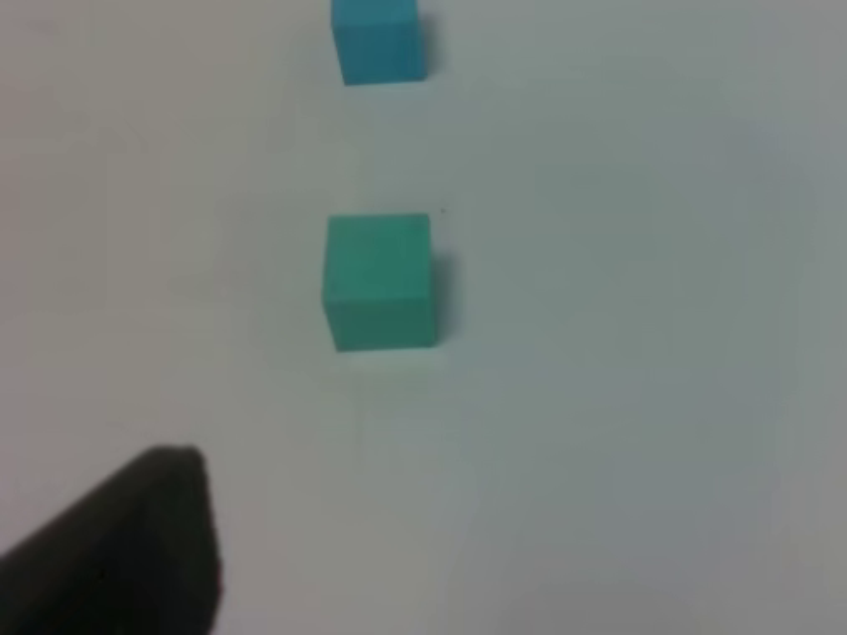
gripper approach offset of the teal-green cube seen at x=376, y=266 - 25.5 cm
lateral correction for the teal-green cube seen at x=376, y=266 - left
